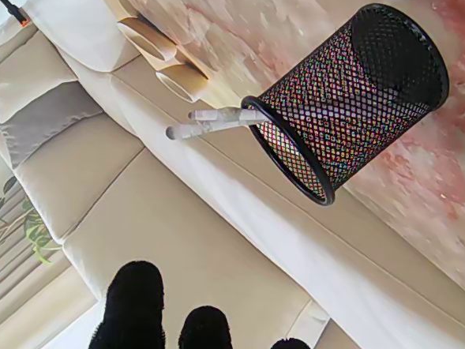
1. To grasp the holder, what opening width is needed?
3.1 inches
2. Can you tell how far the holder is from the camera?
10.5 inches
